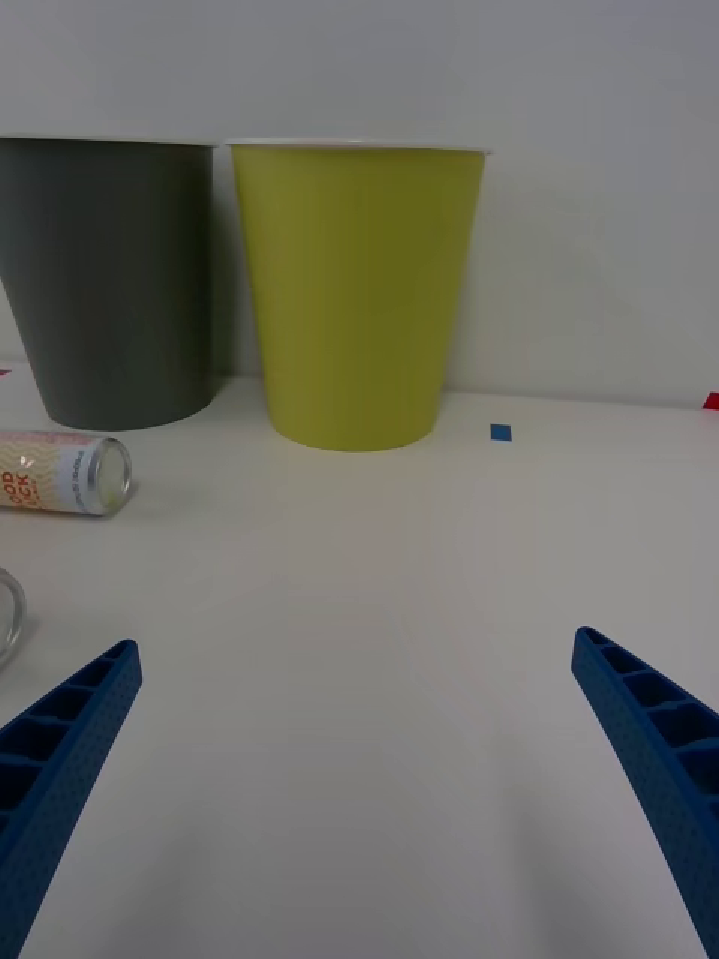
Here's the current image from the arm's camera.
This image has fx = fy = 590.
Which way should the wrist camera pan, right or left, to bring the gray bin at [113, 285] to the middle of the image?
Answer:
left
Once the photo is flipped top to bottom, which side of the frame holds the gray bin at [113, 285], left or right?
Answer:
left
